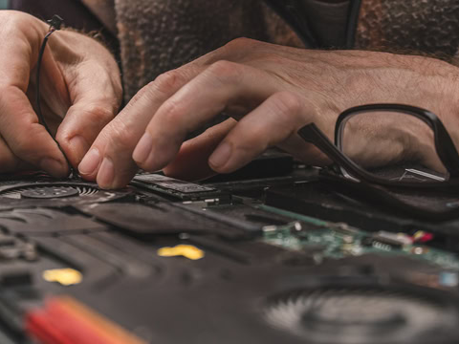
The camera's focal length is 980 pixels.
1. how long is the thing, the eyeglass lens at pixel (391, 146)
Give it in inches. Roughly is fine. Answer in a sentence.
Based on the photo, the length of the eyeglass lens at pixel (391, 146) is estimated at 2 in.
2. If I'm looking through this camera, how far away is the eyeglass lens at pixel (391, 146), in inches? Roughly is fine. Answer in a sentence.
The eyeglass lens at pixel (391, 146) has a depth from the camera of 17 in.
